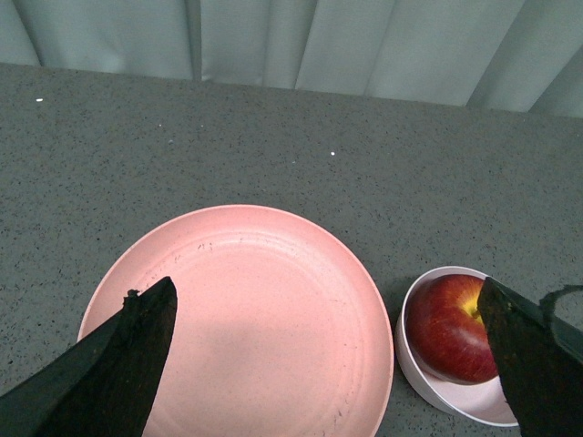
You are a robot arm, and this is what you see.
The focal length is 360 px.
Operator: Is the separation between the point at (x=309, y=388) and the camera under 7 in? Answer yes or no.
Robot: no
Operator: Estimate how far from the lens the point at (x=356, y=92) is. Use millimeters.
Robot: That's 516 mm.
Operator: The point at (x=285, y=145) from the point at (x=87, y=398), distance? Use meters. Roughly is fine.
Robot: 0.39 m or so.
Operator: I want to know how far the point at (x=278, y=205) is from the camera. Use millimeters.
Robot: 374 mm or so.
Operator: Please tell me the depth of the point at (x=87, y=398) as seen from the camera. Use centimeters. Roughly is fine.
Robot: It's 6 cm away.
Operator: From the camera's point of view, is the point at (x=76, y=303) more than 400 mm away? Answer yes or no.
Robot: no
